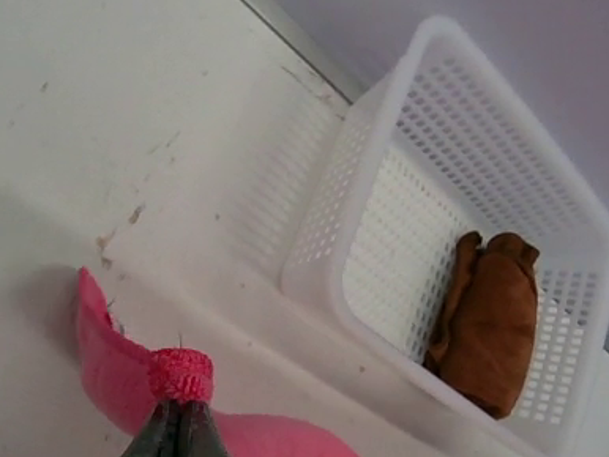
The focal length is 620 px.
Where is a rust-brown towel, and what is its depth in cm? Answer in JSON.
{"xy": [480, 353], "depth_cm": 55.6}
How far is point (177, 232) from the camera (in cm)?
45.1
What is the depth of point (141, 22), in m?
0.436
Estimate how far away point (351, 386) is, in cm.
54.8
